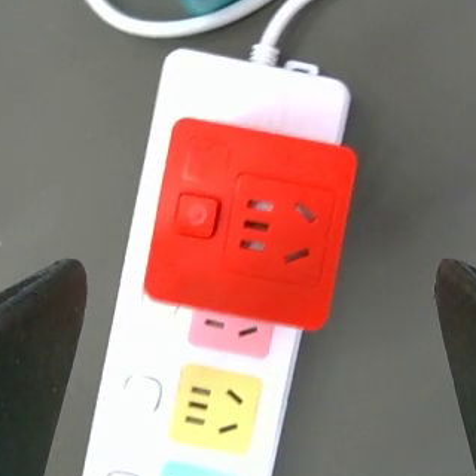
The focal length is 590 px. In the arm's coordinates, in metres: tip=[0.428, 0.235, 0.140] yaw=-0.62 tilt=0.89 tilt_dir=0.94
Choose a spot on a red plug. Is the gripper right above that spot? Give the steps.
Red plug: at (253, 201)
Spot straight below the gripper: (259, 259)
Error right in the picture: about -0.002 m
Error up in the picture: about 0.018 m
Picture right, in the arm's axes = (cos(yaw), sin(yaw)) = (cos(-0.62), sin(-0.62)) = (0.814, -0.581)
Picture up, in the arm's axes = (-sin(yaw), cos(yaw)) = (0.581, 0.814)
Move = error right * picture right + error up * picture up = -0.002 * (0.814, -0.581) + 0.018 * (0.581, 0.814) = (0.009, 0.016) m
Target = tip + move = (0.428, 0.235) + (0.009, 0.016) = (0.437, 0.251) m
Length of the move = sqrt(0.009^2 + 0.016^2) = 0.018 m
Lined up (within 0.02 m)? 0.018 < 0.02, so yes
